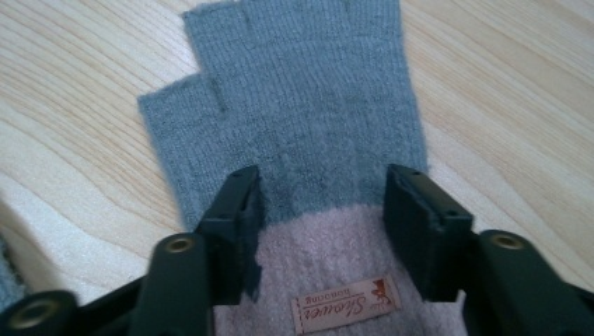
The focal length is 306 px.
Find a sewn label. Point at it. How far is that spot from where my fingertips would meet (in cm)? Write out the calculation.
Where the fingertips would meet: pixel (320, 185), depth ≈ 11.2 cm
Sewn label: pixel (346, 305), depth ≈ 8.6 cm
Forward = object depth - fingertip depth = 8.6 - 11.2 = -2.6 cm
Right of the fingertips ≈ 0.5 cm
Down from the fingertips ≈ 3.3 cm
Straight-line distance = √(forward² + right² + down²) = √((-2.6)² + 0.5² + 3.3²) = 4.2 cm
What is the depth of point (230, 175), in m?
0.089
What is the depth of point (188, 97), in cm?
10.8
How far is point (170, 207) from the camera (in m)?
0.112
